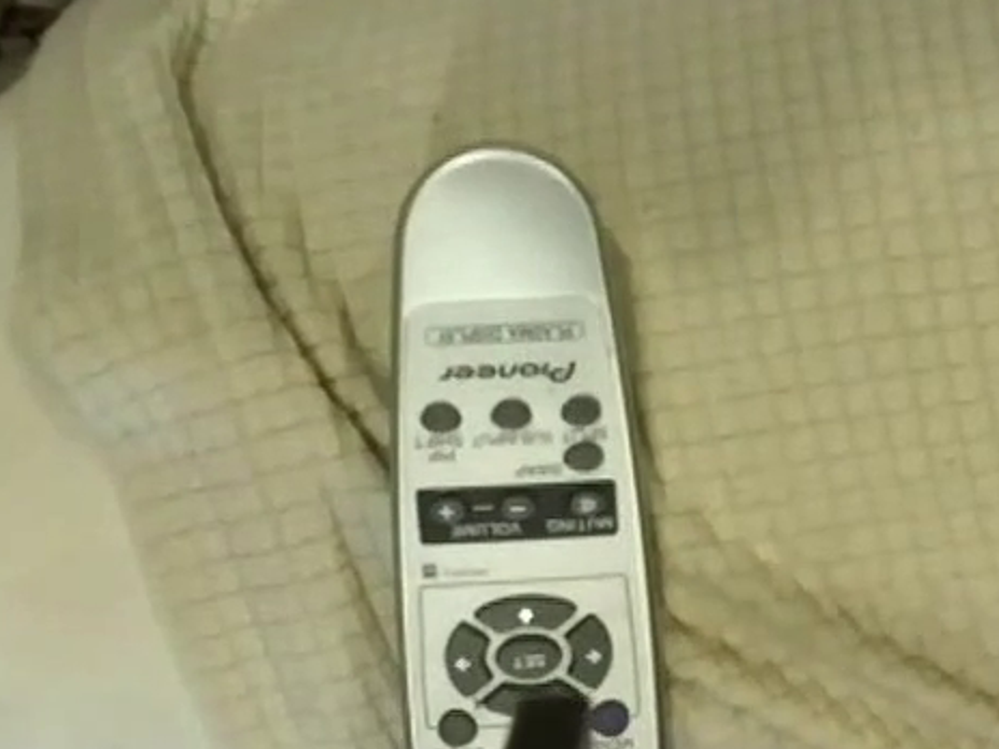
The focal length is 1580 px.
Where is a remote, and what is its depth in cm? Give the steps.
Location: (513, 397)
Edge pixels: (401, 572), (646, 559)
Size in the image = sqrt((646 - 401)**2 + (572 - 559)**2) = 245 px
Real size ~ 4.3 cm
Depth = focal length * real size / size in the image = 1580 * 4.3 / 245 = 27.7 cm
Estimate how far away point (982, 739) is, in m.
0.331
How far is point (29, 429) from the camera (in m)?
0.304
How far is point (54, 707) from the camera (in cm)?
31.6
